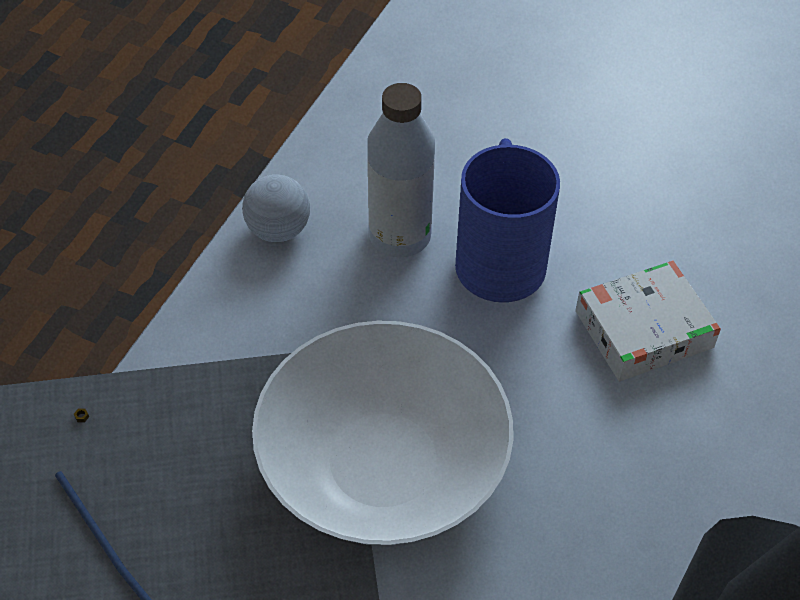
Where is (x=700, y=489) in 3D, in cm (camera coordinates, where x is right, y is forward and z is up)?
(22.3, 94.9, -14.0)

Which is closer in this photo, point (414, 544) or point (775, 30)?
point (414, 544)

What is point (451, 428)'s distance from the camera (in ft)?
3.17

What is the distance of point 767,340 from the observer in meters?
1.03

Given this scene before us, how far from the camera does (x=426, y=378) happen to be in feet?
3.22

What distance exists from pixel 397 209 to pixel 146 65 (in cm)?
168.4

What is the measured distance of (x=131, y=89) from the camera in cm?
254.4

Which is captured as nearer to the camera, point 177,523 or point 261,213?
point 177,523

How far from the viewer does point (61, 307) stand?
7.268 feet

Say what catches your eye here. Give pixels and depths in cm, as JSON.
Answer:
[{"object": "mug", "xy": [500, 240], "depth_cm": 99.1}, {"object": "ball", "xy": [276, 208], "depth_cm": 104.7}]

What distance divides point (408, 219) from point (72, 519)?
351 mm

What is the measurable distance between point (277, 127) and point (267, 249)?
4.706ft

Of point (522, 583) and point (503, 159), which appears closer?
point (522, 583)

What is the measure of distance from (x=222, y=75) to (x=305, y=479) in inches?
69.26

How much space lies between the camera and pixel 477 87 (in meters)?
1.21

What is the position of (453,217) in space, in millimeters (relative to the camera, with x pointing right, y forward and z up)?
(46, 1108, 71)

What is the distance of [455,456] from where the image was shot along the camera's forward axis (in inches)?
37.55

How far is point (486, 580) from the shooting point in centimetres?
90.4
